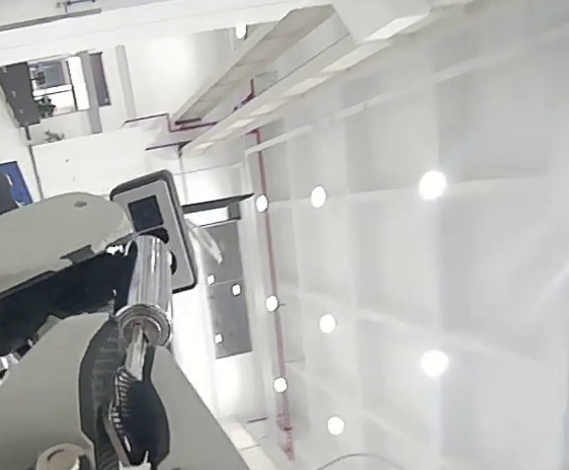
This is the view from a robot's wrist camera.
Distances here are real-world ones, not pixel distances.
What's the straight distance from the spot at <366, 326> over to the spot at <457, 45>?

approx. 2.86 metres

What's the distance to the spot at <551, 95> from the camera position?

approx. 4.32 metres

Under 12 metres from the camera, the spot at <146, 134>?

yes

